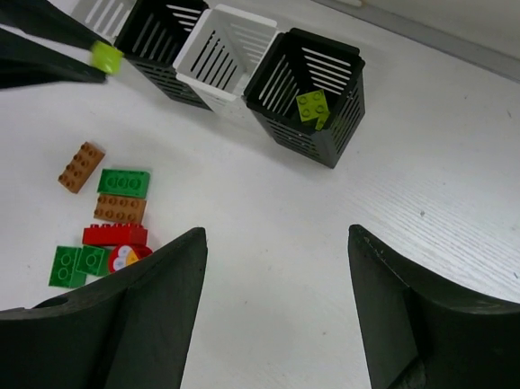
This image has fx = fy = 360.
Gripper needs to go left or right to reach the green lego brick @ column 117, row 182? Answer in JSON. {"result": "left"}
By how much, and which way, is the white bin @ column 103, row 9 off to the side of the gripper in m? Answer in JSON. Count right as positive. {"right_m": -0.216}
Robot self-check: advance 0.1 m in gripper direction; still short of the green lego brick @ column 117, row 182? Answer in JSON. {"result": true}
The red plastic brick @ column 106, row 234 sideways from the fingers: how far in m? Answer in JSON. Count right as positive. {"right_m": -0.201}
